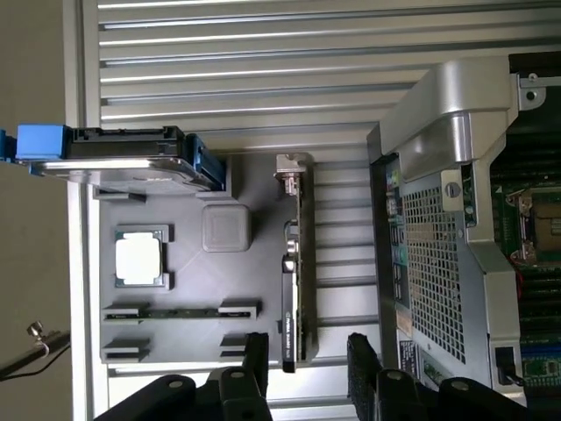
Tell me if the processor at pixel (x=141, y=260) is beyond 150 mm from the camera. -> yep
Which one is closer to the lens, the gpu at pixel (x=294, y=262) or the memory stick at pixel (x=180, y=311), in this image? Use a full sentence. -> Looking at the gpu at pixel (x=294, y=262) and the memory stick at pixel (x=180, y=311), what sits nearer the lens is the gpu.
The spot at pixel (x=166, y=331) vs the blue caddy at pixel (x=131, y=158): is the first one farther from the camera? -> yep
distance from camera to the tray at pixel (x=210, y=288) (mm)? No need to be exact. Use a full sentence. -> The distance from the camera to the tray at pixel (x=210, y=288) is 347 mm.
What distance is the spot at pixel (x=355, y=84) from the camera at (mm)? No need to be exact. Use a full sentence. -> Judging by eye, the spot at pixel (x=355, y=84) is 361 mm from the camera.
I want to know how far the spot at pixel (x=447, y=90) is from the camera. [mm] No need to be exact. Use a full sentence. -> The z-distance from the camera to the spot at pixel (x=447, y=90) is 191 mm.
